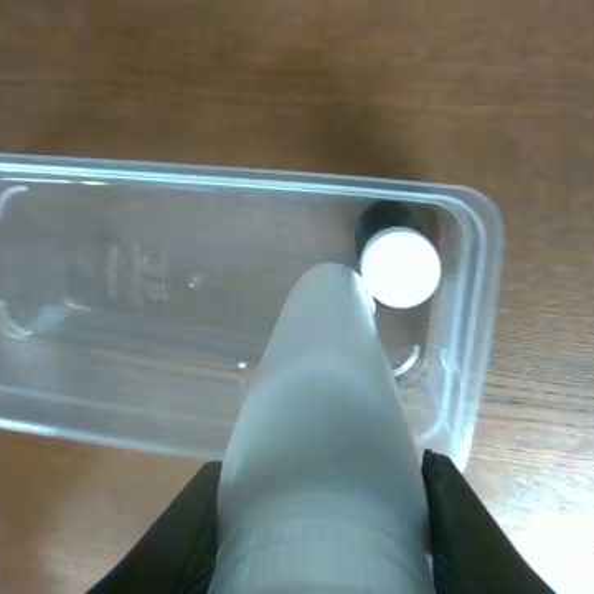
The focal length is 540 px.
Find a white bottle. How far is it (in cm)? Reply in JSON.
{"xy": [322, 495], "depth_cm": 7.7}
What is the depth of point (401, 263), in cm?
20.5
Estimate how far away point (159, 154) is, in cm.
33.2
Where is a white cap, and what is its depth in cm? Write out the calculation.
Location: (398, 254)
Opposite edges: (371, 238), (428, 296)
Apparent span = √((428 - 371)² + (296 - 238)²) = 81 px
Real span ≈ 3.1 cm
Distance = focal length × real span / apparent span = 540 × 3.1 / 81 = 20.7 cm
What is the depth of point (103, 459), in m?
0.382
